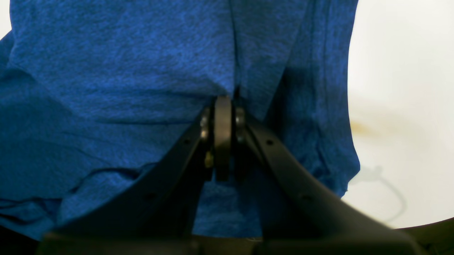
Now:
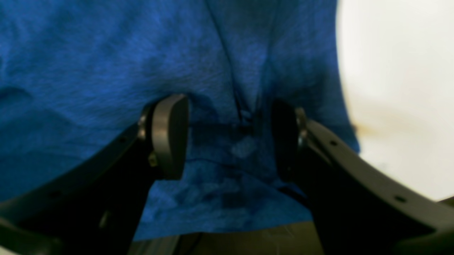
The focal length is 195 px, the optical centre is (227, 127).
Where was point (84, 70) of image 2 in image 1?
[110, 70]
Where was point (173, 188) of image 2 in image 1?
hidden
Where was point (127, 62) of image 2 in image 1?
[153, 67]
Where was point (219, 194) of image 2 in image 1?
[222, 199]
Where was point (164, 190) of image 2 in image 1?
hidden
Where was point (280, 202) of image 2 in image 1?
hidden
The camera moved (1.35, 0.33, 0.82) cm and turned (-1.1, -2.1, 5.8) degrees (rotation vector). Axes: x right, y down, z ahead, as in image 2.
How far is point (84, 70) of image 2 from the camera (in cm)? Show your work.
In image 1: (110, 70)
Lens distortion: small
With the camera's turn undone = (110, 70) rotated by (1.1, 2.1, -5.8) degrees = (114, 79)
Disparity in x = 114 - 84 = 30 px
Pixels from centre = 114 - 227 = -113 px
Depth = (focal length * move right - pixels from centre * move ahead) / disparity = (195 * 1.35 - (-113) * 0.82) / 30 = (263.25 - (-92.66)) / 30 = 355.91 / 30 = 11.9 cm
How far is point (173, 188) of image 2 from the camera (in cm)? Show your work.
In image 1: hidden, so can't triangulate
Depth by eye ~ 15.5 cm
